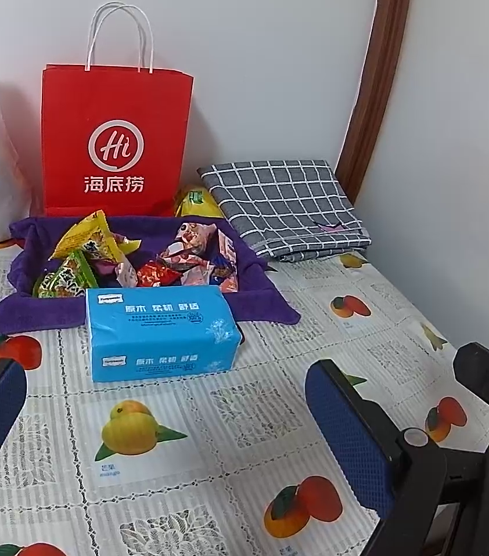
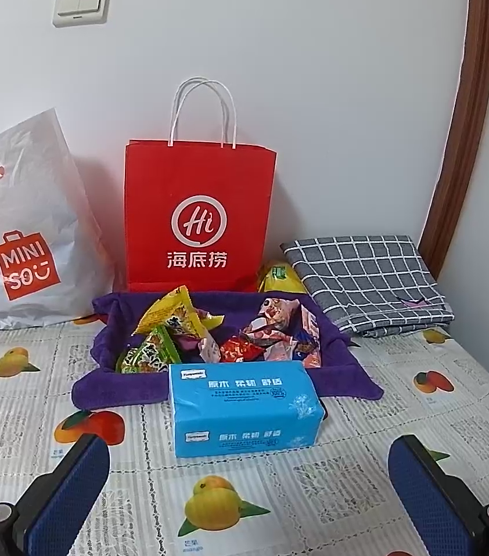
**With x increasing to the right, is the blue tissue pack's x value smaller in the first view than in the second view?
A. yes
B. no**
A.

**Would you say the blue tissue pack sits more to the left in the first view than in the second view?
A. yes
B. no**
A.

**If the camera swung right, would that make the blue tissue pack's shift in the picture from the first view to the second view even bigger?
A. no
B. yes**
A.

